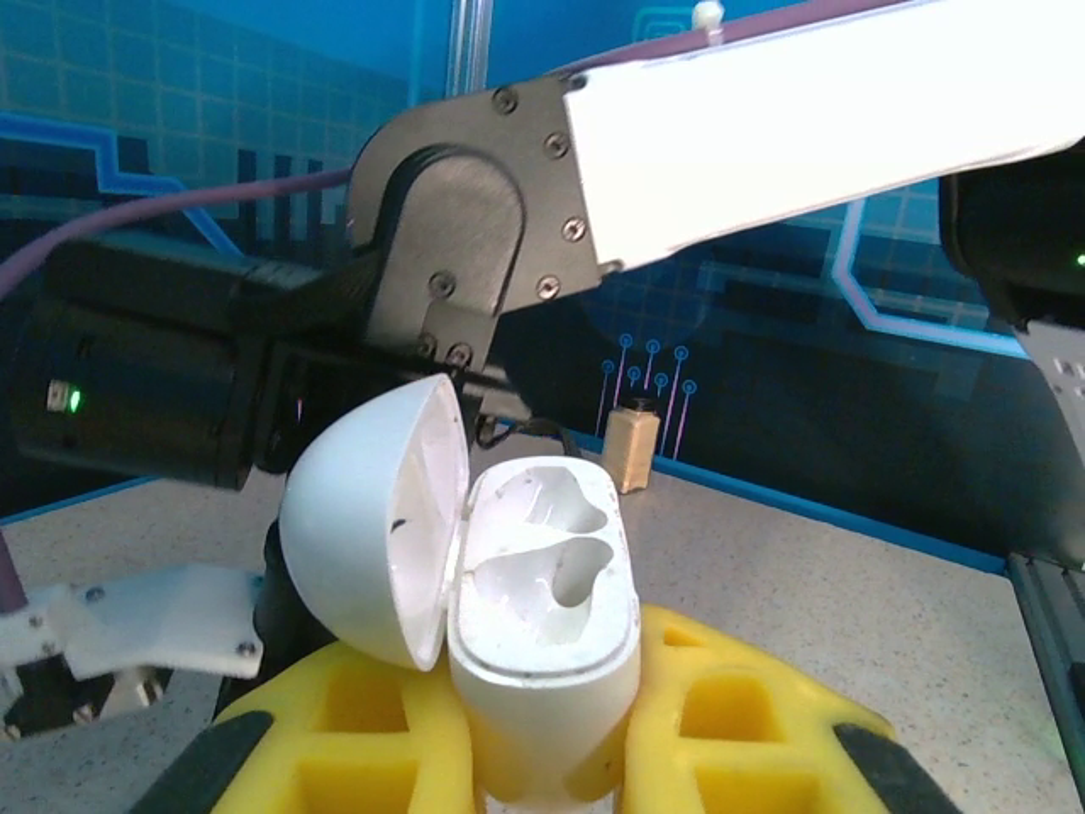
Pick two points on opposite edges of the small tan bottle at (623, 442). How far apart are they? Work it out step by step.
Real size ≈ 5.3 cm
Edges: (604, 439), (654, 449)
Size in pixels = √((654 - 604)² + (449 - 439)²) = 51 px
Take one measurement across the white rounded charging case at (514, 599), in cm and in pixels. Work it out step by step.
Real size ≈ 4.3 cm
Edges: (337, 420), (625, 711)
Size in pixels = √((625 - 337)² + (711 - 420)²) = 409 px
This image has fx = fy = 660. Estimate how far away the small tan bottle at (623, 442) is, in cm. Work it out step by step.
Depth = focal length × real size / size in pixels = 660 × 5.3 / 51 = 68.6 cm
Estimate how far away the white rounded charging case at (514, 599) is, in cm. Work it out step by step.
Depth = focal length × real size / size in pixels = 660 × 4.3 / 409 = 6.9 cm
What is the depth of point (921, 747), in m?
0.39
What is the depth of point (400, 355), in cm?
17.6
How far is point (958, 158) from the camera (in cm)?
21.0
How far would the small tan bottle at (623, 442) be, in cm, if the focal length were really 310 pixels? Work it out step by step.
Depth = focal length × real size / size in pixels = 310 × 5.3 / 51 = 32.2 cm
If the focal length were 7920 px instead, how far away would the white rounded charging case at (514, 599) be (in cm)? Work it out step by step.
Depth = focal length × real size / size in pixels = 7920 × 4.3 / 409 = 83.3 cm
